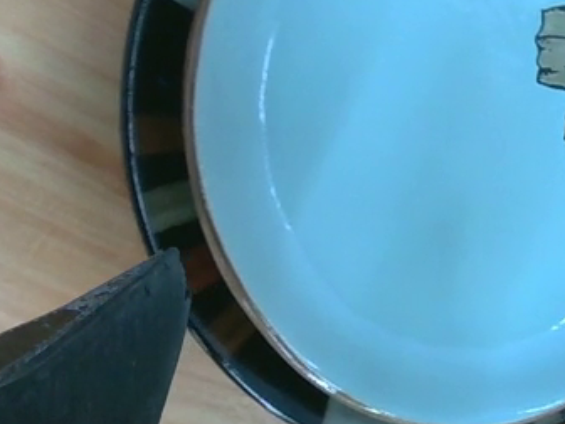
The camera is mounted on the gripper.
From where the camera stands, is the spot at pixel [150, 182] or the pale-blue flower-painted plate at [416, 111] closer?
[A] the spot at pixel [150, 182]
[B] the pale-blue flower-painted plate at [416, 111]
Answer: A
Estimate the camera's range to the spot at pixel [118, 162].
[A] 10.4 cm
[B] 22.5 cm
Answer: B
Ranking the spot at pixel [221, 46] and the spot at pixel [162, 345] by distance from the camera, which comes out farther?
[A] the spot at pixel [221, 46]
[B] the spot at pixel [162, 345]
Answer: A
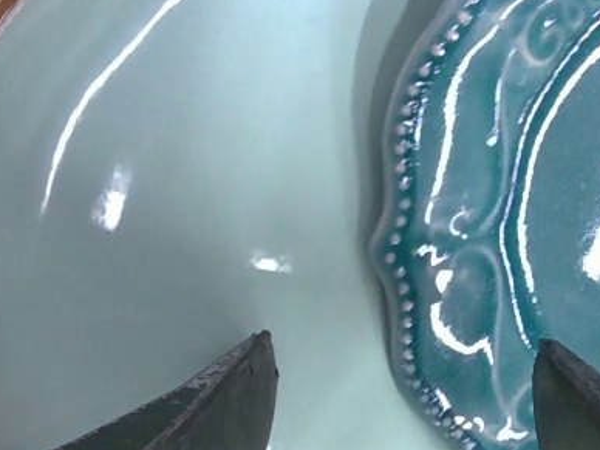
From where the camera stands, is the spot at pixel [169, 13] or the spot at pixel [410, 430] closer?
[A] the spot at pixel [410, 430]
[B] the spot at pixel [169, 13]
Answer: B
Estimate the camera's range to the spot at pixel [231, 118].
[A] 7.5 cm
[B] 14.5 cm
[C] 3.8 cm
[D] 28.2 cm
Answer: B
